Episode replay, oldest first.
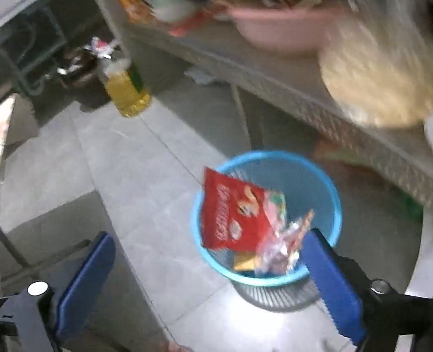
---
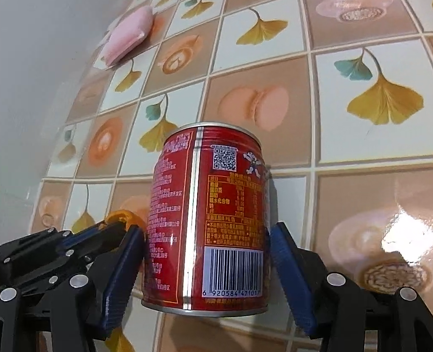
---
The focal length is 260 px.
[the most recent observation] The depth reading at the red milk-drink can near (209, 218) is 11 centimeters.
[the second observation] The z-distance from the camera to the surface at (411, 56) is 13 centimeters.
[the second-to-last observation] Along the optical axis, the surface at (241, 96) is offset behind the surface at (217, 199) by 13 centimeters.
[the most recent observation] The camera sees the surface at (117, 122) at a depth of 29 centimeters.
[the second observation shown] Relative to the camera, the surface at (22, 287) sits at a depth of 13 centimeters.
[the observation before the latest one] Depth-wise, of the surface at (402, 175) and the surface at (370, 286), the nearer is the surface at (370, 286).
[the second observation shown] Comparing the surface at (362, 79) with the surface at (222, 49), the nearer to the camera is the surface at (362, 79).
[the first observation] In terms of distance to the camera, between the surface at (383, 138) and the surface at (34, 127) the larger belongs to the surface at (34, 127).
